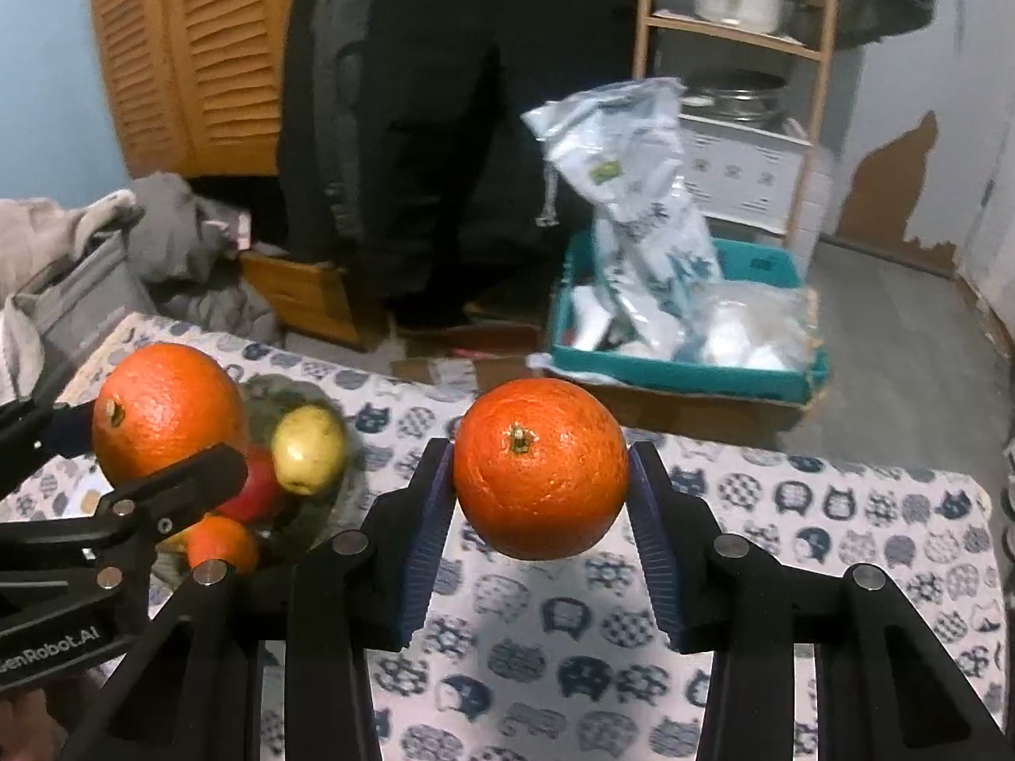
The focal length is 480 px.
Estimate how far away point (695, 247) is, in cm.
65.5
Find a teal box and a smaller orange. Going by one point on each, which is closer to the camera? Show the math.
Teal box: at (717, 376), depth ~ 53.5 cm
Smaller orange: at (541, 467), depth ~ 9.6 cm
Comparison: 9.6 < 53.5
Answer: smaller orange
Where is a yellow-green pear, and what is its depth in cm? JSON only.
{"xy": [309, 450], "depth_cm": 34.3}
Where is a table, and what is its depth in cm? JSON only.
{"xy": [833, 532], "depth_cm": 35.0}
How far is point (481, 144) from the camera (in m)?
0.621
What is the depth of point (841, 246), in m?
1.468
